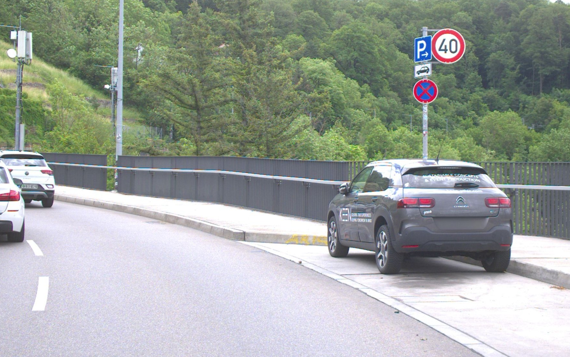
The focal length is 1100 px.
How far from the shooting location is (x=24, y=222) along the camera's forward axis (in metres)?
17.7

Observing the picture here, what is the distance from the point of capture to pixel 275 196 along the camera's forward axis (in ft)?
88.9

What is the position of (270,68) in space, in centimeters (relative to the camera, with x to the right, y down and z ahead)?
(-60, -464, 4695)

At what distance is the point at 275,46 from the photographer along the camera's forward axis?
40.9 m

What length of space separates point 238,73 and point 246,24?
7.93m

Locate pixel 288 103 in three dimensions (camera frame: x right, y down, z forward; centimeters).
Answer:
(14, -280, 4128)

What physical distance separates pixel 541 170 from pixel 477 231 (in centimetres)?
590

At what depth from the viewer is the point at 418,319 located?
1041 cm

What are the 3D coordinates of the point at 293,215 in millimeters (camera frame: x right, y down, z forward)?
(192, 843, 25424)

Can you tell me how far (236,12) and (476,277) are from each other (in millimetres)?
34953

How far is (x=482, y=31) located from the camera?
61.0 feet

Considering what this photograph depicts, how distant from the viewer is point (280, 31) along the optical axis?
4850 cm

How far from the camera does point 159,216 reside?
2689 centimetres

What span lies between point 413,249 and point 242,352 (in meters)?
5.46

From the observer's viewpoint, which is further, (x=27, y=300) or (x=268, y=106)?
(x=268, y=106)

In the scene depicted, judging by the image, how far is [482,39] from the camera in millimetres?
18627

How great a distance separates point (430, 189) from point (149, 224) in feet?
37.7

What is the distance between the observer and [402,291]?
12.8 m

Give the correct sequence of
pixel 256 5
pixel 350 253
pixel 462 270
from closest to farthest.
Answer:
1. pixel 462 270
2. pixel 350 253
3. pixel 256 5

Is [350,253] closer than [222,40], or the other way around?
[350,253]

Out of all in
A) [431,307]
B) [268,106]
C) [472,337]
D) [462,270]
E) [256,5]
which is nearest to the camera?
[472,337]

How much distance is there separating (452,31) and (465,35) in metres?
0.24

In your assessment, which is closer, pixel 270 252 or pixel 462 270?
pixel 462 270
